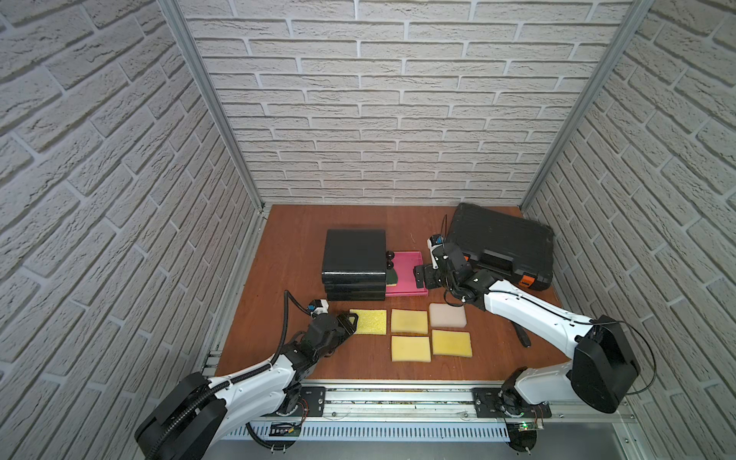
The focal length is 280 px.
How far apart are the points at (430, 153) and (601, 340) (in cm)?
80.6
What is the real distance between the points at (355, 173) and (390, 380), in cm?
77.9
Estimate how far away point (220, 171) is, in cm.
96.9
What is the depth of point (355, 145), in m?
1.047
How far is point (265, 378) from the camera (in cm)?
55.2
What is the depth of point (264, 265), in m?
1.042
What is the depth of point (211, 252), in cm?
92.8
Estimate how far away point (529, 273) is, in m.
0.939
